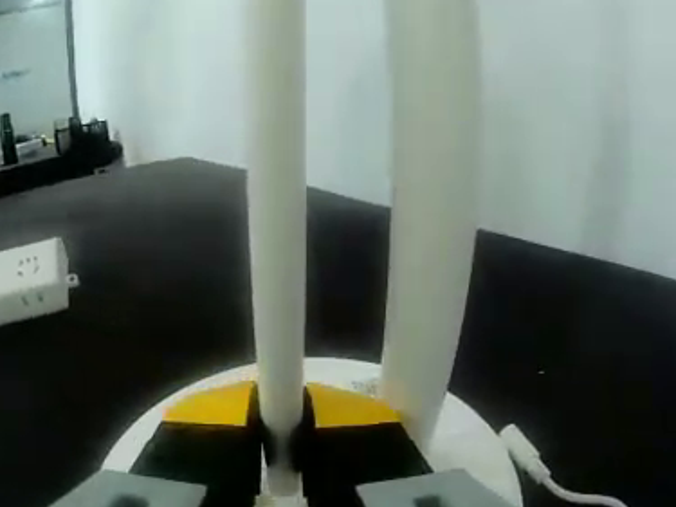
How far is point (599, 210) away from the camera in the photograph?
272mm

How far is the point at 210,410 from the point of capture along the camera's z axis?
9.1 centimetres

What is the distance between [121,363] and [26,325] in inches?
3.82

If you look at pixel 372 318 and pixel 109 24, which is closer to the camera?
pixel 372 318

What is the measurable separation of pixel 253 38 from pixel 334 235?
0.298m

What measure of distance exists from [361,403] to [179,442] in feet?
0.157

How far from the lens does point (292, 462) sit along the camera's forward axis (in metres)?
0.095

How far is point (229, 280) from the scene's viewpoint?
27.4 centimetres

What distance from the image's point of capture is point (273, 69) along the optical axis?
0.195 feet

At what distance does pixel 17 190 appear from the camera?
1.045 meters

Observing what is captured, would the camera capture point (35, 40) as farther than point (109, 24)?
Yes

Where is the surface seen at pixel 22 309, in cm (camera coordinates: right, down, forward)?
(-21.3, 4.7, 19.5)

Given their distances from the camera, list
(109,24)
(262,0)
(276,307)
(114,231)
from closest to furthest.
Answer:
(262,0) < (276,307) < (114,231) < (109,24)

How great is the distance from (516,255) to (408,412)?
255 mm

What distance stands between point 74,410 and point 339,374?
0.423ft

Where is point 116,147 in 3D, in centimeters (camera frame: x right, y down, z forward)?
(-89.0, -42.0, 130.9)

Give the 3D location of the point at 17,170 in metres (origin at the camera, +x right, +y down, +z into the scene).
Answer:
(-1.182, -0.280, 1.021)

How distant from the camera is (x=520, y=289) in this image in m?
0.250

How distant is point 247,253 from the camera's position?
0.319 meters

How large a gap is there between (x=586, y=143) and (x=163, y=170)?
69.5cm

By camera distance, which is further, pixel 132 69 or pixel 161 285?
pixel 132 69

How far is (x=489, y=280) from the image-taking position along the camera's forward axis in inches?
10.47

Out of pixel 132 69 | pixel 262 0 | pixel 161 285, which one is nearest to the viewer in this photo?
pixel 262 0
